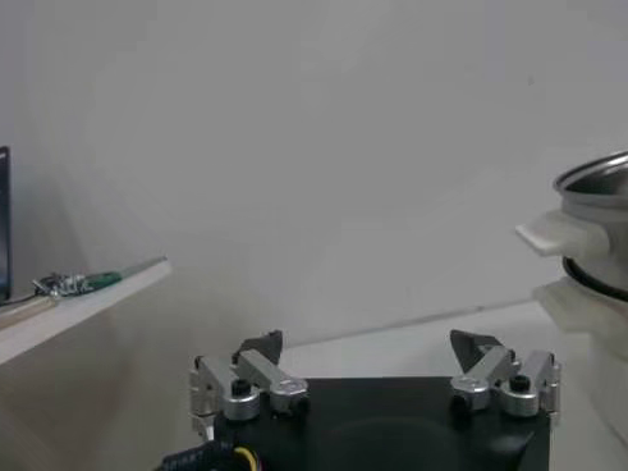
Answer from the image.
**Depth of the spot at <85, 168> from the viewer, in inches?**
30.3 in.

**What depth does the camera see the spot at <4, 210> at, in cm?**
72.1 cm.

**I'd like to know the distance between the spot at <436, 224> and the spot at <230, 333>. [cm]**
41.2 cm.

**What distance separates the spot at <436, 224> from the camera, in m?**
0.646 m.

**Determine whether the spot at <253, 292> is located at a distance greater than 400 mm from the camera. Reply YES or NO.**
YES.

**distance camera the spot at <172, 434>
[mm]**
846 mm.

